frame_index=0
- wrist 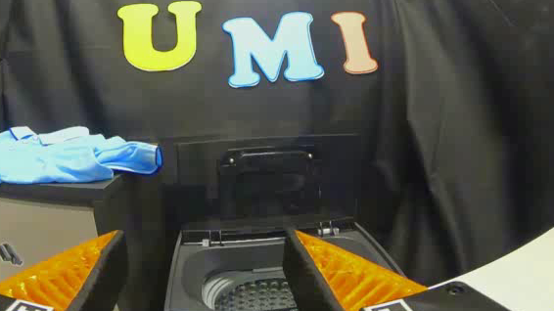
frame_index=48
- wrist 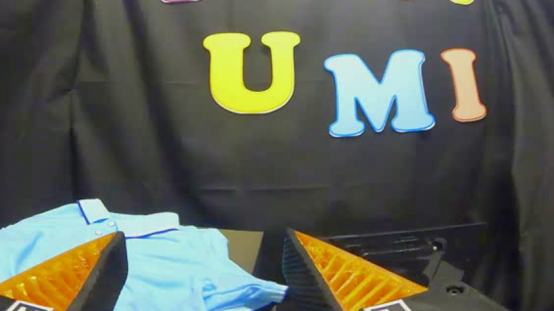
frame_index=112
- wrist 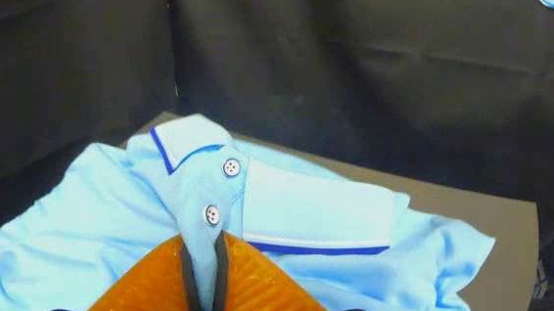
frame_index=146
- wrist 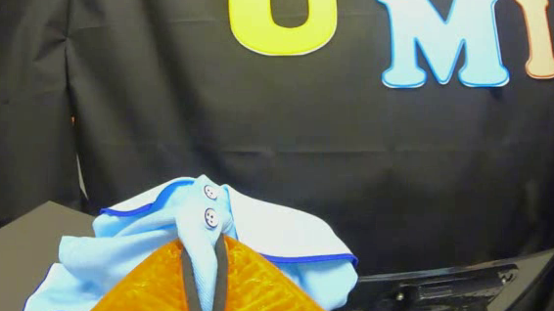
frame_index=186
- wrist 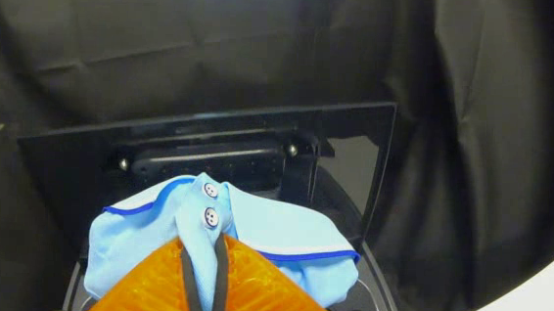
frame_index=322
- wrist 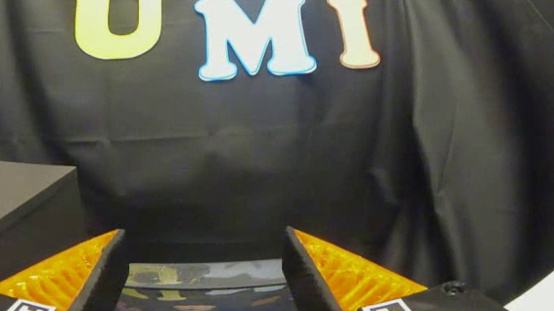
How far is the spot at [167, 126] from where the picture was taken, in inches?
34.8

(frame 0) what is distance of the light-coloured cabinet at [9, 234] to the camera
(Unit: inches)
11.5

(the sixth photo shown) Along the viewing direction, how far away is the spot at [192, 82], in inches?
34.7

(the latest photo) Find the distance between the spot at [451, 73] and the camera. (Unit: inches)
35.2

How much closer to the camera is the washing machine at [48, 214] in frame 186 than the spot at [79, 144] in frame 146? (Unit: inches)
20.8

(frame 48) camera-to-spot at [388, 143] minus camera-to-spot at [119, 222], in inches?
22.5

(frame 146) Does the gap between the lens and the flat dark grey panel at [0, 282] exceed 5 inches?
Yes

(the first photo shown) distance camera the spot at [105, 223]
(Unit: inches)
12.9

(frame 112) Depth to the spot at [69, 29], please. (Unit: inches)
19.1

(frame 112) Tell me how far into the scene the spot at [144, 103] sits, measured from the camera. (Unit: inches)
28.9

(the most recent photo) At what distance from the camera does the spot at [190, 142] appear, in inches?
35.6

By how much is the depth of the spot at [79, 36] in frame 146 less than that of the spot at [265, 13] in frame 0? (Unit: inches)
15.7

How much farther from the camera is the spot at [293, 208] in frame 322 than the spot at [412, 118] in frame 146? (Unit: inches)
10.3

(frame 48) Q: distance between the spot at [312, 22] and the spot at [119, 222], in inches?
36.7

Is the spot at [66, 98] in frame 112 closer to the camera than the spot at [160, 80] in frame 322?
Yes

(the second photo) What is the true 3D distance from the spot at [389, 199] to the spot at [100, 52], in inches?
44.1

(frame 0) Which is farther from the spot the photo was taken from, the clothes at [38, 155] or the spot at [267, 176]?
spot at [267, 176]

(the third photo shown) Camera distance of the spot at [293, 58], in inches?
29.0

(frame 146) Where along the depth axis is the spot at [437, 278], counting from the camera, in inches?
12.4

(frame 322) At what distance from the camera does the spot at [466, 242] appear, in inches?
32.0

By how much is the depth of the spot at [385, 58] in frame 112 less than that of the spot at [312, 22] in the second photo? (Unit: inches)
13.3

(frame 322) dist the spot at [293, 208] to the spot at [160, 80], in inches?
24.3

